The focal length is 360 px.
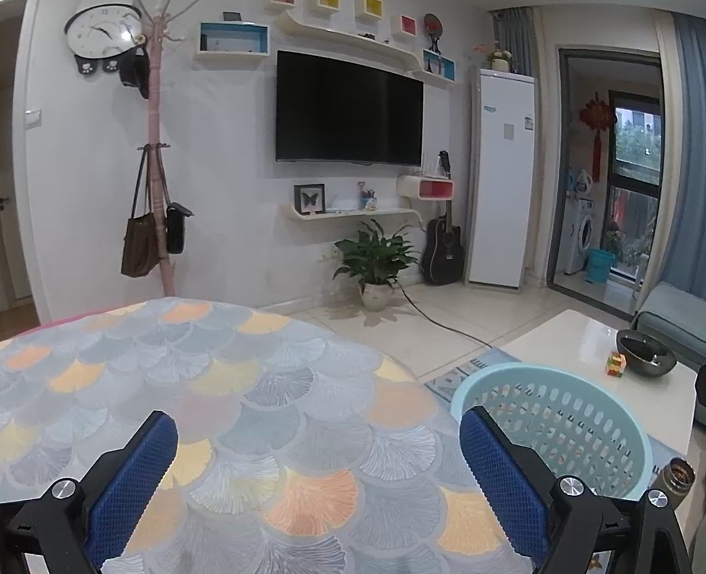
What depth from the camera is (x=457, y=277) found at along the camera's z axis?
2.841 metres

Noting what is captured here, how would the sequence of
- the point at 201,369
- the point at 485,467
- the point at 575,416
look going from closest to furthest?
the point at 485,467, the point at 201,369, the point at 575,416

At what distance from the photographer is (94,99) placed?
1154mm

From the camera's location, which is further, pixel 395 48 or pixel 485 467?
pixel 395 48

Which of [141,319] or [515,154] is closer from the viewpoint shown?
[141,319]

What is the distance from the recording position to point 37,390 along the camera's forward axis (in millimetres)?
209

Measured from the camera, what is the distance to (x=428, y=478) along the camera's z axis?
185 millimetres

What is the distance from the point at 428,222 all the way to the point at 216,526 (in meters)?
2.685

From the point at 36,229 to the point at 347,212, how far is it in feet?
5.621

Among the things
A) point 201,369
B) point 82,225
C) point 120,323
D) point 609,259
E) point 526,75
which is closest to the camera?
point 201,369

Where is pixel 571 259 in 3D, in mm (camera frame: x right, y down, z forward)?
(2364, -333, 3309)

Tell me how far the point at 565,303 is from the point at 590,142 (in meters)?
2.344

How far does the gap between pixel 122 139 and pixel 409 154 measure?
5.766 ft

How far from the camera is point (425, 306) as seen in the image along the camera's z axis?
7.665 ft

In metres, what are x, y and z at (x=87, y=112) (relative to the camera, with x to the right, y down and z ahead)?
(-1.198, -0.856, 1.157)

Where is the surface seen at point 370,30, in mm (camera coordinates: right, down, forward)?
(159, -1705, 1902)

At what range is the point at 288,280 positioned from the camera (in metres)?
2.088

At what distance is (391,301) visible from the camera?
7.771 feet

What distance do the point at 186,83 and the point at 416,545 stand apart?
1.909 m

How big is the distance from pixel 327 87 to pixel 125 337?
190.9 cm

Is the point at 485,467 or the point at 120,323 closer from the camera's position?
the point at 485,467

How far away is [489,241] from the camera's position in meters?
2.648

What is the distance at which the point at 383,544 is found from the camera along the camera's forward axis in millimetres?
142
